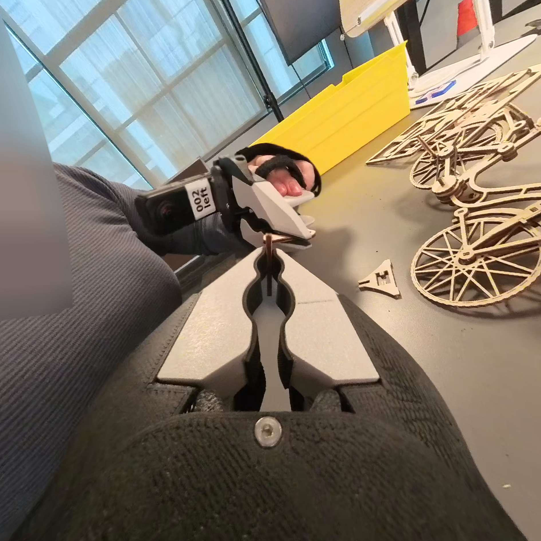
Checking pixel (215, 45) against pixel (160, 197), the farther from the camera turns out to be pixel (215, 45).
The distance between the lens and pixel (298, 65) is 8 feet.
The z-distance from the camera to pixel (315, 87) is 8 feet.
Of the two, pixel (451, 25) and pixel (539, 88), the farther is pixel (451, 25).
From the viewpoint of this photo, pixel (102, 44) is 7 feet away.
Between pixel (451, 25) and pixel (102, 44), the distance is 10 feet.
